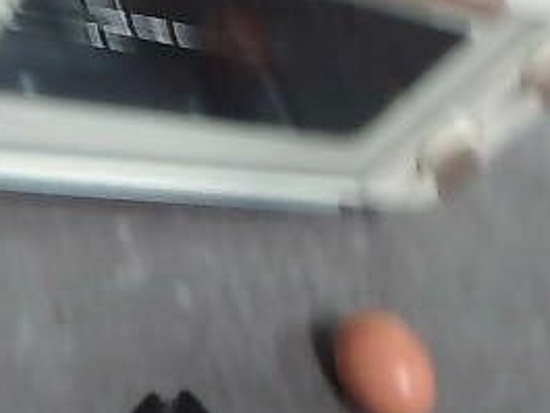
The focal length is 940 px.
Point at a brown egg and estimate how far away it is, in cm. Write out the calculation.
Location: (385, 366)
Opposite edges: (337, 370), (432, 370)
Span in pixels = 432 − 337 = 95 px
Physical span ≈ 5.0 cm
Depth = focal length × physical span ÷ span in pixels = 940 × 5.0 ÷ 95 = 49.5 cm
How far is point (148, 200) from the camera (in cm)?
48.5
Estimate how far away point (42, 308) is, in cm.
40.5
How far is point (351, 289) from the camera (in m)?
0.533
